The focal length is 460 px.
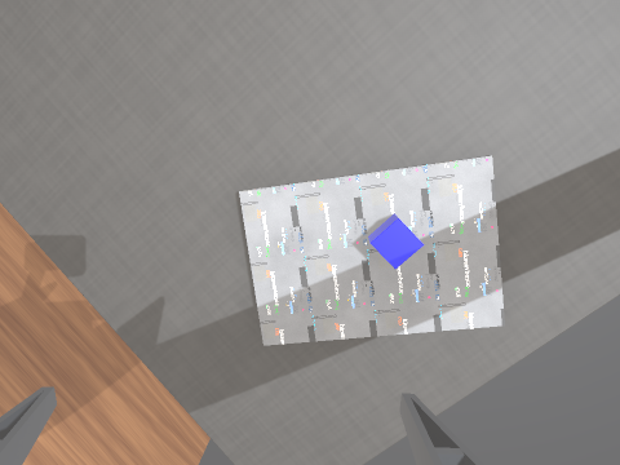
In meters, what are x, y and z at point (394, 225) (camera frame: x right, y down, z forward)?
(0.067, -0.006, 0.376)

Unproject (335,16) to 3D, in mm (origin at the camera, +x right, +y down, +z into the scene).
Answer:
(20, -182, 390)

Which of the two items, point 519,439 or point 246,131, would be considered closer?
point 246,131

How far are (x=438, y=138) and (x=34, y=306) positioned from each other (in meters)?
0.698

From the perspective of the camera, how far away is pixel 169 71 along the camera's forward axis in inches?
15.98

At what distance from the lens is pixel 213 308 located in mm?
442

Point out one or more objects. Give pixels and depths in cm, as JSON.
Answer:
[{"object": "book", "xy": [349, 279], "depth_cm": 41.7}, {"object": "cube", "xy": [394, 242], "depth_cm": 37.8}]

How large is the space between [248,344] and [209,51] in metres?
0.275

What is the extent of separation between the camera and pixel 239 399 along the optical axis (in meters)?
0.457

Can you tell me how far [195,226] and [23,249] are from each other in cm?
56.9

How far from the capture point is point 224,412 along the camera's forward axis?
0.460 metres

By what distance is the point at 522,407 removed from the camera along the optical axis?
127.1 cm

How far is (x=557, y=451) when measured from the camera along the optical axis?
128.6cm

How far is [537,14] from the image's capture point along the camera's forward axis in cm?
38.1

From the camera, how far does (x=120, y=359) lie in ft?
2.728

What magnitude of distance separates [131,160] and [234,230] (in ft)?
0.387

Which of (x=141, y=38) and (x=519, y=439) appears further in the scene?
(x=519, y=439)
